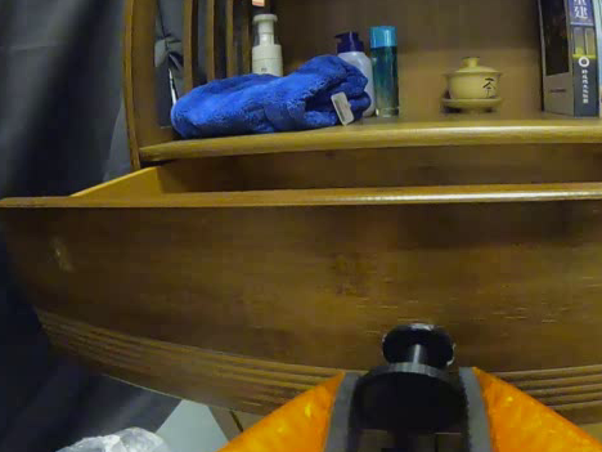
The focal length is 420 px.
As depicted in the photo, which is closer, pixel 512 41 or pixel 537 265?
pixel 537 265

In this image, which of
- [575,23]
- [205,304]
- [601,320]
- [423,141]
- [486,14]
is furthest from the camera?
[486,14]

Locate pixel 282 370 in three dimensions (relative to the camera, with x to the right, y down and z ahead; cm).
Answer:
(-1.2, 7.9, 19.4)

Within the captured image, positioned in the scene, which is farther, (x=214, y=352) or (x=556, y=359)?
(x=214, y=352)

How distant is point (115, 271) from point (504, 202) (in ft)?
0.631

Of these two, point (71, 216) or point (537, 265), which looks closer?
point (537, 265)

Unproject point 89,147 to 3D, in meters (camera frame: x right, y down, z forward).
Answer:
(-0.589, -0.226, 1.023)

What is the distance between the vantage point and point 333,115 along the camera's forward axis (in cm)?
41.4

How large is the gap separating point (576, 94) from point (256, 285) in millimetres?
444

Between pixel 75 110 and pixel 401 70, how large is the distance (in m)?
0.833

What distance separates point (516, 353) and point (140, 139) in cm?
39.0

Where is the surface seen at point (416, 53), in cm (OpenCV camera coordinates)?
(17.3, -32.1, 60.9)

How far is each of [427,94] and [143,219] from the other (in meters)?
0.570

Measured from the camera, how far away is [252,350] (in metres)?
0.198

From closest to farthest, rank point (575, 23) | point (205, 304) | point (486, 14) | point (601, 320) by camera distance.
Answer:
1. point (601, 320)
2. point (205, 304)
3. point (575, 23)
4. point (486, 14)

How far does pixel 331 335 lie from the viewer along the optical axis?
0.182 meters

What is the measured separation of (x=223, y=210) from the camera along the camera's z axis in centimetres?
17.7

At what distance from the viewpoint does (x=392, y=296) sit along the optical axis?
0.548 feet

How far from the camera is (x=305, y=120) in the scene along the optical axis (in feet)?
1.216

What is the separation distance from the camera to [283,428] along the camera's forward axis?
114 millimetres

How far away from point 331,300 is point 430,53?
0.584 m

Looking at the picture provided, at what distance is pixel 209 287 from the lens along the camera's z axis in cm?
19.4

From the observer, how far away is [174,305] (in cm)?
20.5
